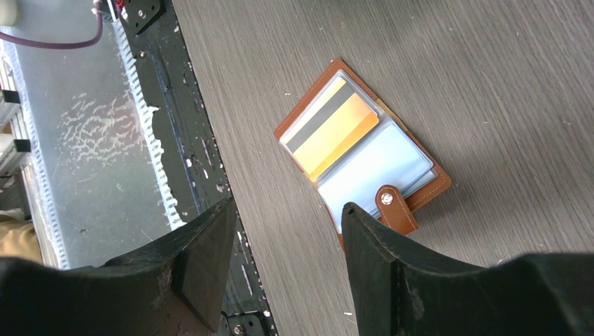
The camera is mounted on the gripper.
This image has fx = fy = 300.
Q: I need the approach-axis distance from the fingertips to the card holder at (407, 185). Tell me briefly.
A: Estimated 6.0 cm.
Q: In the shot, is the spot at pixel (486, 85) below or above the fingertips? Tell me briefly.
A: The spot at pixel (486, 85) appears above the fingertips in the shot.
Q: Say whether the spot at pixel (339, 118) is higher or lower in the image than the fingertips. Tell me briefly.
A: In the image, the spot at pixel (339, 118) appears higher than the fingertips.
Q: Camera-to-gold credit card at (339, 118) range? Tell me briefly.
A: It's roughly 28.1 cm from the lens.
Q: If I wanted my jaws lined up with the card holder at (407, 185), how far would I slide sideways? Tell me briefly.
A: Something like 9.2 cm to the right.
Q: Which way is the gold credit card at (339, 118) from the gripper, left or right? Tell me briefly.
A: It's right for the gold credit card at (339, 118).
